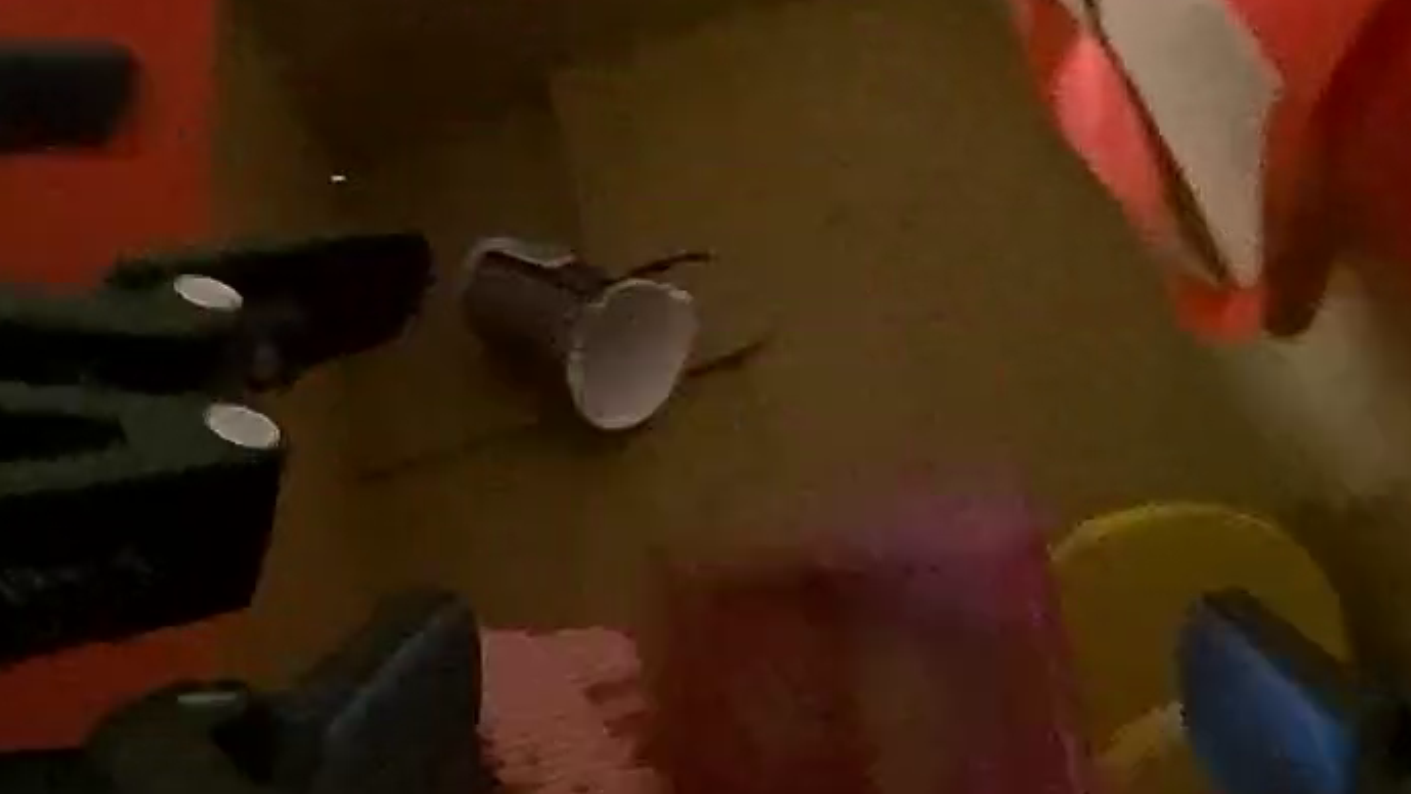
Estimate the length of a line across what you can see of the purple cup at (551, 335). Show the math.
True span ≈ 7.4 cm
Edges: (465, 316), (692, 366)
Apparent span = √((692 - 465)² + (366 - 316)²) = 232 px
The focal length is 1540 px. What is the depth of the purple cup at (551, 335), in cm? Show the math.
Depth = focal length × true span / apparent span = 1540 × 7.4 / 232 = 49.1 cm
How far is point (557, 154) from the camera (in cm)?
54.7
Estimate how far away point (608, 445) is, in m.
0.47
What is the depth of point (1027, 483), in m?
0.43
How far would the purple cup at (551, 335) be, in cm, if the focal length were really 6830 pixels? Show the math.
Depth = focal length × true span / apparent span = 6830 × 7.4 / 232 = 217.9 cm
